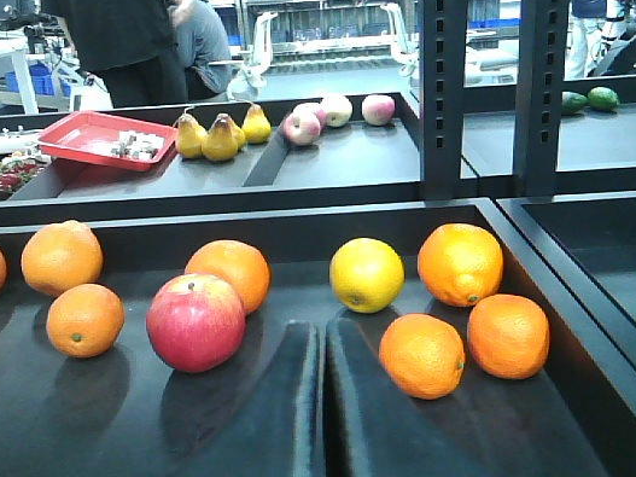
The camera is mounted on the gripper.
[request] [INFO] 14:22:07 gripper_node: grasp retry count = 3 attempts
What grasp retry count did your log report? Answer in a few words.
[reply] 3 attempts
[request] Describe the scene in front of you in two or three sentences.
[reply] I'm looking at dark shelf bins with fruit in them, with my dark gripper fingers in the foreground. The nearest bin holds several orange and yellow citrus-like fruits and a red apple, while the bins behind hold pears, more apples, a red tray and some green fruit. People and other equipment are visible in the background.
[request] In this photo, does the apple seen at (196, 321) lie less than 0.88 metres from the point the shot was taken from? Answer yes or no.
[reply] yes
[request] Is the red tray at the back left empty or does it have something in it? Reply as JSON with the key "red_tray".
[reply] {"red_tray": "has something in it"}
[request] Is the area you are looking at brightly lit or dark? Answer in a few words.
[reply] Brightly lit
